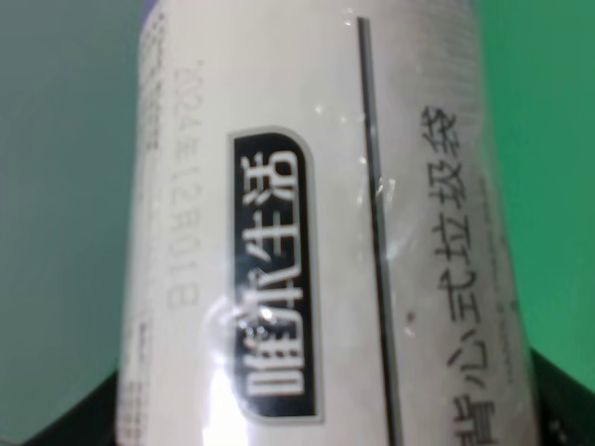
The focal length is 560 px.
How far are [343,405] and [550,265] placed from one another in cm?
34.2

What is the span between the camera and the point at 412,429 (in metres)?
0.070

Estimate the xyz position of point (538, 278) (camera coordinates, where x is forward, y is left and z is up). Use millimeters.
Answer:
(372, -154, -34)

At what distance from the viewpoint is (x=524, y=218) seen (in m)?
0.395

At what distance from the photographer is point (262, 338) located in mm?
71

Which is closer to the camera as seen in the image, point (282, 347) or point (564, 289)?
point (282, 347)

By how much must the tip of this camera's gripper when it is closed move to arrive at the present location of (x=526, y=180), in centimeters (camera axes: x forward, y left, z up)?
(27.5, -15.4, 6.2)

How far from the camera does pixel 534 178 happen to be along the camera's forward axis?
0.396 metres

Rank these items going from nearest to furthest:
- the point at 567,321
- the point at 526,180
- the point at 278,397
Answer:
the point at 278,397 → the point at 567,321 → the point at 526,180

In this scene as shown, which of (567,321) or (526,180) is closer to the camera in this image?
(567,321)

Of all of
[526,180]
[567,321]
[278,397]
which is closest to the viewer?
[278,397]

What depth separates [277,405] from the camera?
2.69 inches

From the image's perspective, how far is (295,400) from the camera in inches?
2.68

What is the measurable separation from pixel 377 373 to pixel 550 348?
0.317m

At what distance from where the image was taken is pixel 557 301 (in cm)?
35.8

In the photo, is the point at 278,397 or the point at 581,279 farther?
the point at 581,279

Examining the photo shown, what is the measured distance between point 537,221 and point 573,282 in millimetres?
50

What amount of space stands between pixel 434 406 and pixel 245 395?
0.078ft

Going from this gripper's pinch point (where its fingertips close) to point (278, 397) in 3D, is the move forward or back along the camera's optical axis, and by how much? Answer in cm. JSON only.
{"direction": "back", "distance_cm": 5.5}

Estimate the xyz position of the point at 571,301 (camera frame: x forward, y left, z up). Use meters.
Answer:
(0.355, -0.167, -0.047)

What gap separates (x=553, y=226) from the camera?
384 mm

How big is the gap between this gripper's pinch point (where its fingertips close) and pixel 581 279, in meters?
0.292

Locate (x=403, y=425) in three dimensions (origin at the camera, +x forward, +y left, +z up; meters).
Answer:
(0.070, -0.012, -0.025)

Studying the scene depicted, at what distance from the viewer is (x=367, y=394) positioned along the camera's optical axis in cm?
6.9
